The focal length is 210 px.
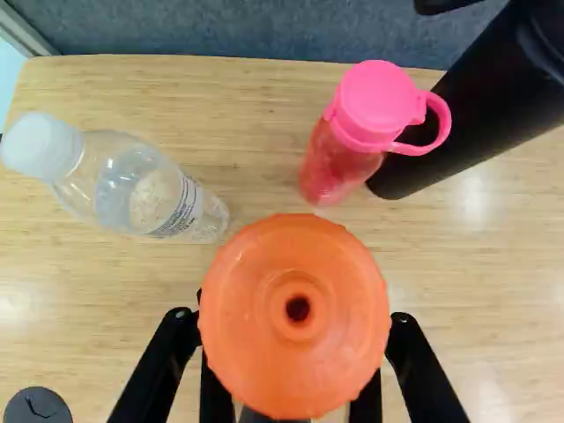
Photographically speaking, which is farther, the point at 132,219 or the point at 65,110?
the point at 65,110

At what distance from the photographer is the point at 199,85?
1.013 ft

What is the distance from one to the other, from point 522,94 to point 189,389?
39.1 cm

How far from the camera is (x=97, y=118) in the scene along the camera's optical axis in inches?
11.58

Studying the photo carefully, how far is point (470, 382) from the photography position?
0.264m

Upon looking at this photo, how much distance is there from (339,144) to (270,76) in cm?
24.5

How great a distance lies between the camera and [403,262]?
28.3 centimetres

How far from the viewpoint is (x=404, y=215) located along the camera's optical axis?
0.293 meters

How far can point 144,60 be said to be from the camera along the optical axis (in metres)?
0.311

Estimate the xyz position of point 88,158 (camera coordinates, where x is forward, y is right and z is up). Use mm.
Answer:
(99, -97, 30)

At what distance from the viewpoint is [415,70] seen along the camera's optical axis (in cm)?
33.2

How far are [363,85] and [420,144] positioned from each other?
3.39 inches

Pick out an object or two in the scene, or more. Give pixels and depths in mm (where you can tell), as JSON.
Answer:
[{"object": "tall black bottle", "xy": [493, 98], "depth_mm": 116}, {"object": "pink lid", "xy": [379, 97], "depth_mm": 124}, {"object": "clear bottle", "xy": [145, 189]}]

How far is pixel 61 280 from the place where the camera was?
26.0cm

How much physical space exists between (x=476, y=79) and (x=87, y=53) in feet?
1.710

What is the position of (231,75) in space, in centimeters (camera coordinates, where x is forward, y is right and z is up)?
(31.4, -8.7, 21.7)

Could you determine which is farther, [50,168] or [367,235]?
[367,235]
